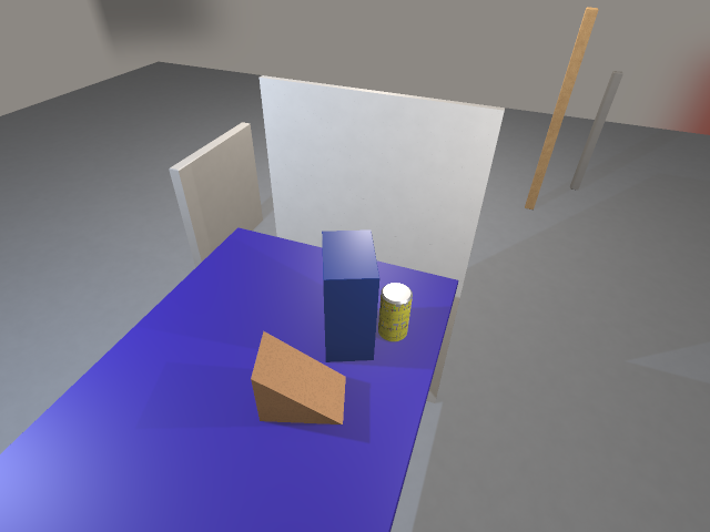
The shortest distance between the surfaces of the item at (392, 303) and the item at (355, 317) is 0.7in.
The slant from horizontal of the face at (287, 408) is 90 degrees.
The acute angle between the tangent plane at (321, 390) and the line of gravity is 50 degrees.
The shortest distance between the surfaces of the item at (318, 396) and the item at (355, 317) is 1.3in.
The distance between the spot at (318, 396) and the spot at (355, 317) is 6.3in.
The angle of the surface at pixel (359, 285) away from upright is 0 degrees.
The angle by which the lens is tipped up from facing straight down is 51 degrees.
